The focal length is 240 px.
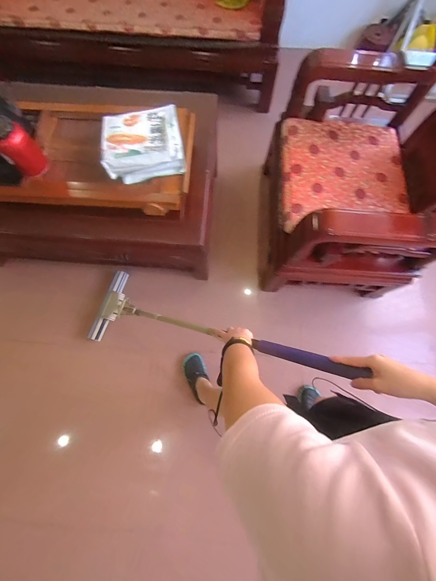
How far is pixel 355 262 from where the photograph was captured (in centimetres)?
102.8

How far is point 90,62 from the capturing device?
4.661 ft

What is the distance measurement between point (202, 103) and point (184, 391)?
1461 mm

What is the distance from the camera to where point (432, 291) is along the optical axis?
209.3cm

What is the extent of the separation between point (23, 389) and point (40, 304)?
445mm

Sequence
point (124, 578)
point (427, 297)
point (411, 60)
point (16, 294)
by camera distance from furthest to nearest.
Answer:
point (427, 297) > point (16, 294) > point (124, 578) > point (411, 60)

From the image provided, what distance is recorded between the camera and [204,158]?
54.77 inches

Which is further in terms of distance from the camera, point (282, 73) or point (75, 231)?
point (282, 73)

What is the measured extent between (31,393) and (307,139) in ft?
6.04

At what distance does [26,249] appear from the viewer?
1.10 m

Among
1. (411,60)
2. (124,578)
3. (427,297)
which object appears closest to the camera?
(411,60)

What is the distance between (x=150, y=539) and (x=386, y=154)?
2.05 meters

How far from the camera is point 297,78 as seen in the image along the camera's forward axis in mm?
1018

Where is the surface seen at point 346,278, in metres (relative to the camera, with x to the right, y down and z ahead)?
(0.580, -0.056, 1.101)

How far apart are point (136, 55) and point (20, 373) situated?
1.84m

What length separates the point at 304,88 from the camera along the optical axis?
1068 mm

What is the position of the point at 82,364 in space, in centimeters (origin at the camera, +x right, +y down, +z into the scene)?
(-80.1, 43.6, 143.9)

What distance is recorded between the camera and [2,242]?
1039mm

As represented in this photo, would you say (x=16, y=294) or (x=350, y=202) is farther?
(x=16, y=294)

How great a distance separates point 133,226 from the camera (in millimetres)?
963

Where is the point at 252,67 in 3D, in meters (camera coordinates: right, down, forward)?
(0.199, -1.290, 1.406)

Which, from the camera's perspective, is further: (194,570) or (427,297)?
(427,297)

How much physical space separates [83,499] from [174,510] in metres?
0.44
